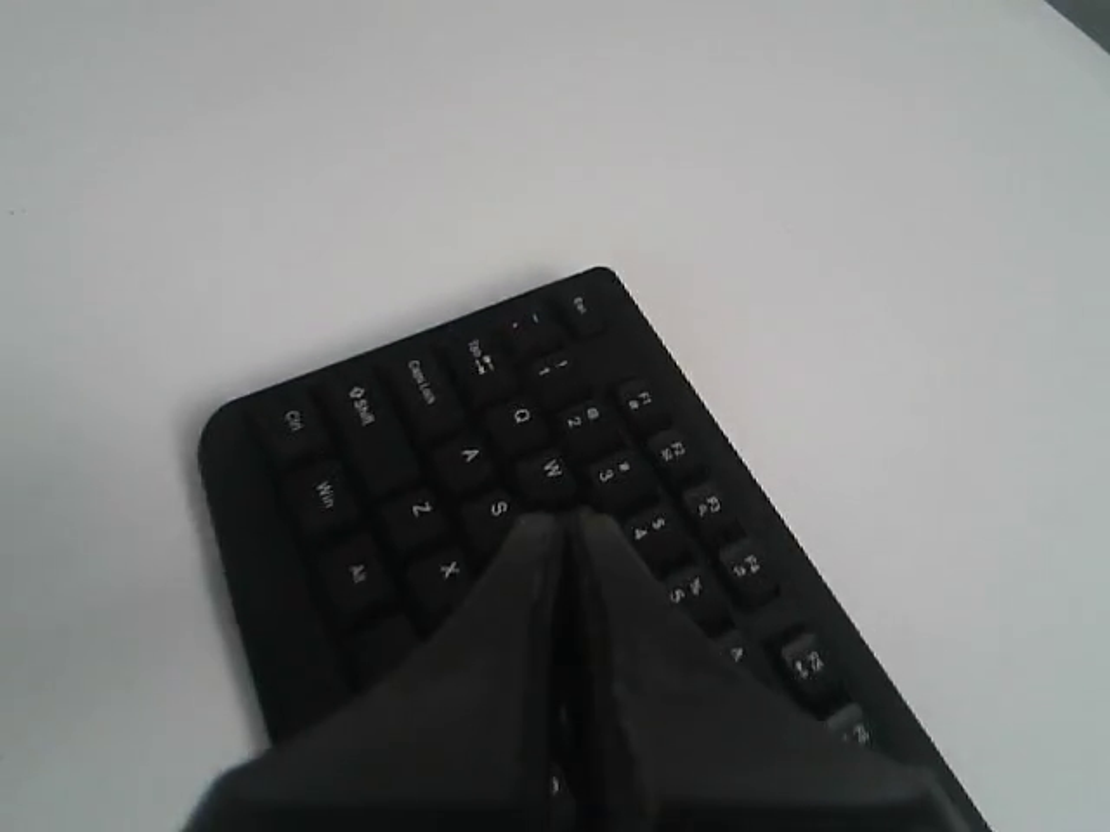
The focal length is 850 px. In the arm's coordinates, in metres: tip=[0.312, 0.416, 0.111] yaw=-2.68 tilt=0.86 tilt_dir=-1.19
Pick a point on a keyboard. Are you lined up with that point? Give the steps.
Keyboard: at (373, 477)
Where the gripper would land if lowered straight down: (502, 728)
Error right in the image ≈ -0.039 m
Error up in the image ≈ 0.062 m
Image right, in the arm's axes = (cos(yaw), sin(yaw)) = (cos(-2.68), sin(-2.68)) = (-0.895, -0.445)
Image up, in the arm's axes = (-sin(yaw), cos(yaw)) = (0.445, -0.895)
Move = error right × image right + error up × image up = -0.039 × (-0.895, -0.445) + 0.062 × (0.445, -0.895) = (0.062, -0.038) m
Target = tip + move = (0.312, 0.416) + (0.062, -0.038) = (0.374, 0.378) m
Length of the move = √(0.062² + (-0.038)²) = 0.073 m
Lined up (within 0.02 m)? 0.073 ≥ 0.02, so no
